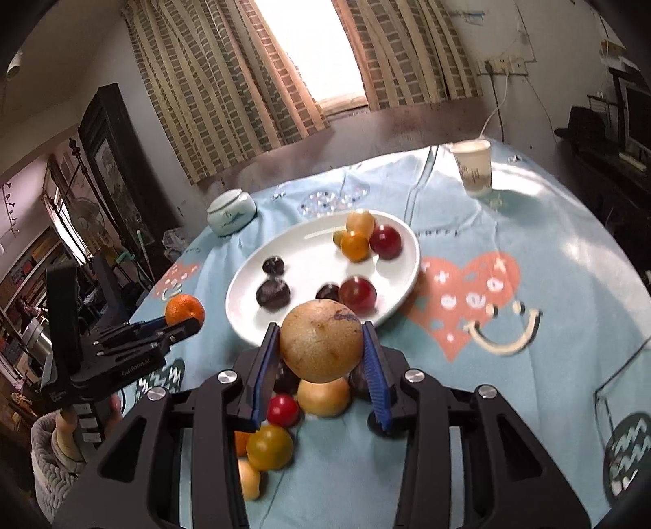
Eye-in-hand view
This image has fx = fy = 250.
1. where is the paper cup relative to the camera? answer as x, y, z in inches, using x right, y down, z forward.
(8.9, -6.7, 12.0)
